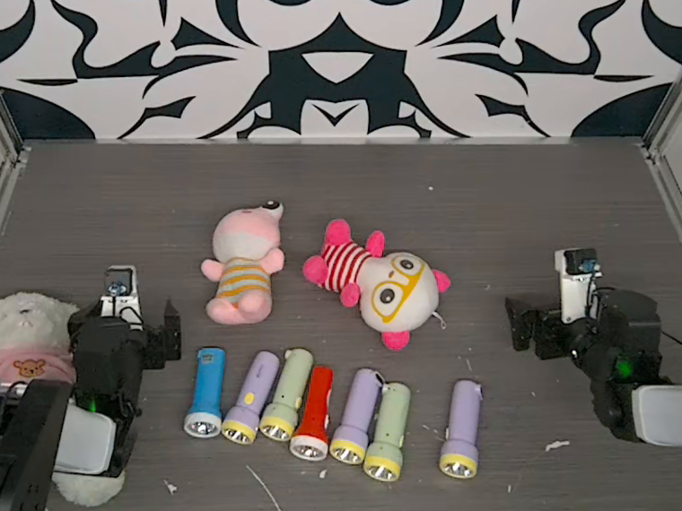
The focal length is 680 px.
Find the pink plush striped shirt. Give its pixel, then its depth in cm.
(249, 249), 99.5 cm
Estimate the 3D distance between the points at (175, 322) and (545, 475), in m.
0.514
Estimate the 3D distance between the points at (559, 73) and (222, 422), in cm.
79.8
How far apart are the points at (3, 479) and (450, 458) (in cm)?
55.5
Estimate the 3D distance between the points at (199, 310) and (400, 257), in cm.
29.8
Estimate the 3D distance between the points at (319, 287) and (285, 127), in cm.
36.5
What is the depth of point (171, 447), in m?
0.885
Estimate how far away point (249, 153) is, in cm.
125.1
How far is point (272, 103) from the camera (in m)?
1.208
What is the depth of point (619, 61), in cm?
114.2
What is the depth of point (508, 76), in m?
1.173
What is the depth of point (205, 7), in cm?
106.3
